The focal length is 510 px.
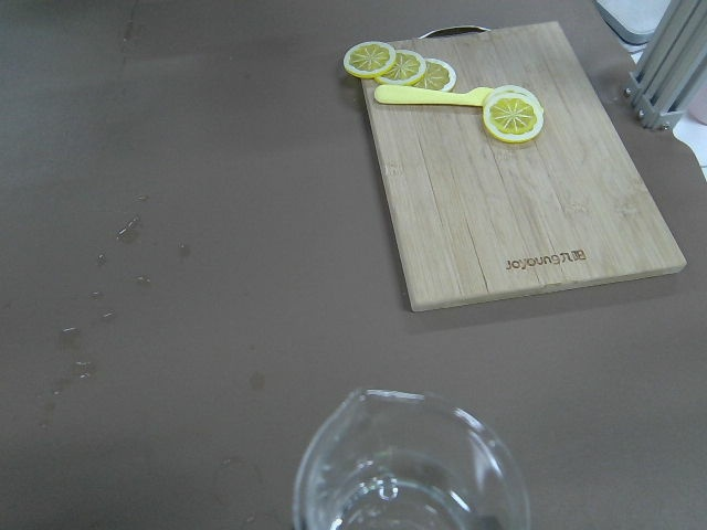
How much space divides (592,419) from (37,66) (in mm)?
690

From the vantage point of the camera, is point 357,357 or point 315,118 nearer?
point 357,357

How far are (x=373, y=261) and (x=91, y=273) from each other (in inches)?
10.08

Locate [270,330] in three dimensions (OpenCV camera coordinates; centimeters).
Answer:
(-7.1, 5.7, 43.2)

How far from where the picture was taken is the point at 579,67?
1.821ft

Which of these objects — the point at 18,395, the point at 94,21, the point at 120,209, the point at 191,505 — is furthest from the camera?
the point at 94,21

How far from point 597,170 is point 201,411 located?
1.361 feet

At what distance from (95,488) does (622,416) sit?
39.9 cm

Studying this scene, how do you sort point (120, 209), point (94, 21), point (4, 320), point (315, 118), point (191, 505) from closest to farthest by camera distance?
point (191, 505), point (4, 320), point (120, 209), point (315, 118), point (94, 21)

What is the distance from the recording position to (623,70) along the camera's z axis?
0.568 meters

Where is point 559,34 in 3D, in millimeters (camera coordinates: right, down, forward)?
(234, -261, 582)

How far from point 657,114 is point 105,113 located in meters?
0.576

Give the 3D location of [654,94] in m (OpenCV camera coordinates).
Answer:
(0.297, -0.167, 0.504)

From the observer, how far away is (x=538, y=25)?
590 mm

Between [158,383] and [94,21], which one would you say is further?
[94,21]

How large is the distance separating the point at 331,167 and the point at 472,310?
7.93 inches

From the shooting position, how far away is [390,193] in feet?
1.572

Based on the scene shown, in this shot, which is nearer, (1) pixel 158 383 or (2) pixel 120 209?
(1) pixel 158 383

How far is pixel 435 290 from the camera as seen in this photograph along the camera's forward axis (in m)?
0.428

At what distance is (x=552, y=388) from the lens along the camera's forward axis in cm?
40.3

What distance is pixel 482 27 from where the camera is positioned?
61.7cm

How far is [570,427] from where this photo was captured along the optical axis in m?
0.388

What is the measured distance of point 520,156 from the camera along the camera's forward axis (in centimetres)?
49.7
